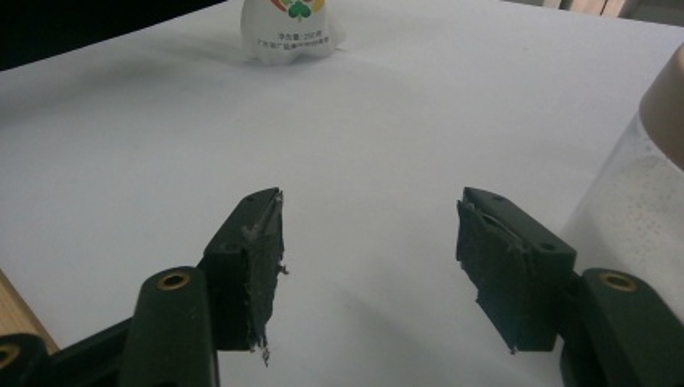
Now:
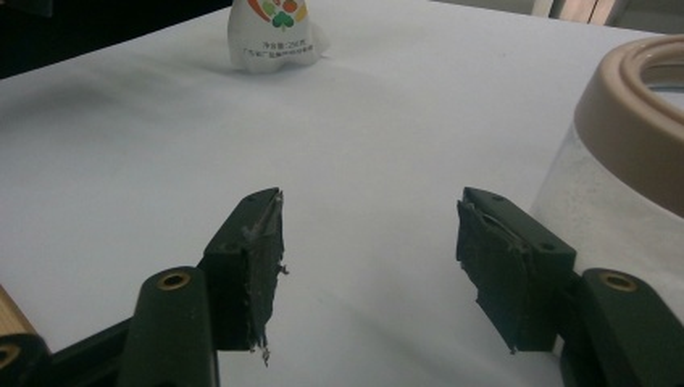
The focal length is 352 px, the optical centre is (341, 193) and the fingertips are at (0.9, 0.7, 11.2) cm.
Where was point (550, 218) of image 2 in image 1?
[605, 225]
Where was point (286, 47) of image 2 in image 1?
[301, 39]
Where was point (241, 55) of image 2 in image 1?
[254, 46]
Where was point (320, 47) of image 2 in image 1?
[335, 39]
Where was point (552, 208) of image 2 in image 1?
[608, 214]
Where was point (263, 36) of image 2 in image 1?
[278, 26]
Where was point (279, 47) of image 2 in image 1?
[295, 39]
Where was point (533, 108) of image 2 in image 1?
[559, 105]
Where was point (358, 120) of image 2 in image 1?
[376, 115]
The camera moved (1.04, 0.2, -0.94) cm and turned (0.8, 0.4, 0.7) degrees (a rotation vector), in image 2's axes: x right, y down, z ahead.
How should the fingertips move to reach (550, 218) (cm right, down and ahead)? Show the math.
In image 1: (605, 225)
Lens distortion: small
Corrected for the turn = (605, 225) rotated by (-0.8, -0.4, -0.7) degrees = (602, 227)
Parallax in x = 602 - 550 = 52 px
Pixels from centre = 602 - 341 = 261 px
Depth = (focal length × move right - pixels from centre × move ahead) / parallax = (352 × 1.04 - 261 × (-0.94)) / 52 = (366.08 - (-245.34)) / 52 = 611.42 / 52 = 11.8 cm
Right of the camera = (x - centre x) × depth / focal length = (550 - 341) × 11.8 / 352 = 7.0 cm
Down from the camera = (y - centre y) × depth / focal length = (218 - 193) × 11.8 / 352 = 0.8 cm
Offset = (right, down, depth) - fingertips = (7.0, 0.8, 11.8) - (0.9, 0.7, 11.2) = (6.1, 0.1, 0.6) cm
Between the fingers? no
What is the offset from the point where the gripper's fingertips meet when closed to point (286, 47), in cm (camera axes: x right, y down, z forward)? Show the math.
In image 1: (301, 39)
Lens distortion: small
Corrected for the turn = (301, 39) rotated by (-0.8, -0.4, -0.7) degrees = (297, 45)
Parallax in x = 297 - 286 = 11 px
Pixels from centre = 297 - 341 = -44 px
Depth = (focal length × move right - pixels from centre × move ahead) / parallax = (352 × 1.04 - (-44) × (-0.94)) / 11 = (366.08 - 41.36) / 11 = 324.72 / 11 = 29.5 cm
Right of the camera = (x - centre x) × depth / focal length = (286 - 341) × 29.5 / 352 = -4.6 cm
Down from the camera = (y - centre y) × depth / focal length = (47 - 193) × 29.5 / 352 = -12.2 cm
Offset = (right, down, depth) - fingertips = (-4.6, -12.2, 29.5) - (0.9, 0.7, 11.2) = (-5.5, -12.9, 18.3) cm
Between the fingers? no
